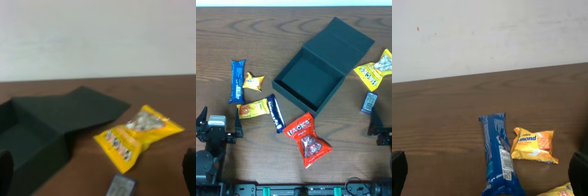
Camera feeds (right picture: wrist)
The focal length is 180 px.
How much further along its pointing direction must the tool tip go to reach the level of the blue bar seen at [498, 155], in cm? 12.1 cm
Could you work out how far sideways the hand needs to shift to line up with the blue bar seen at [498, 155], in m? right 0.017 m
